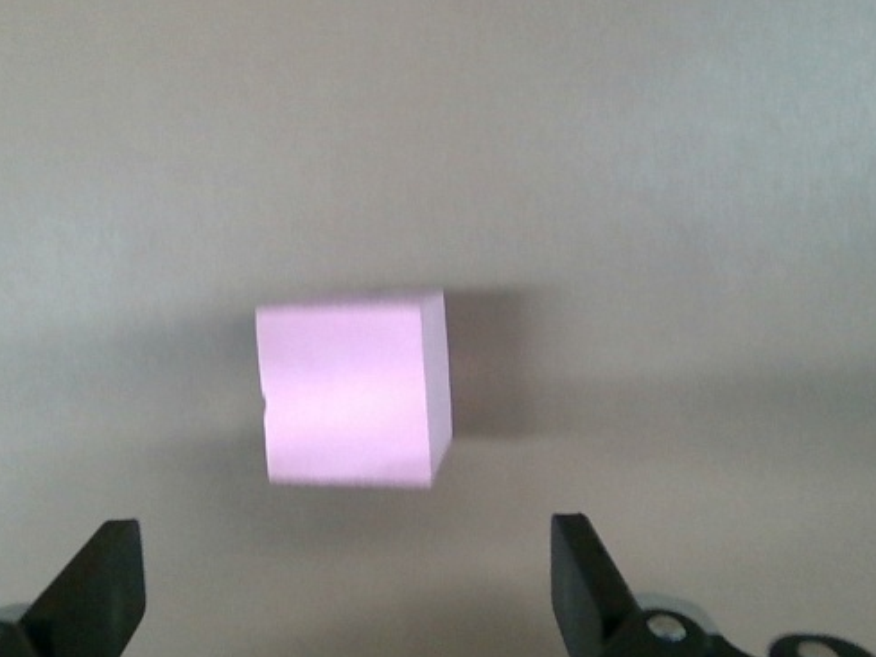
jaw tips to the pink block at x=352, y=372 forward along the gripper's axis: 7.5 cm
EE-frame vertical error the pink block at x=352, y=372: up 1.7 cm
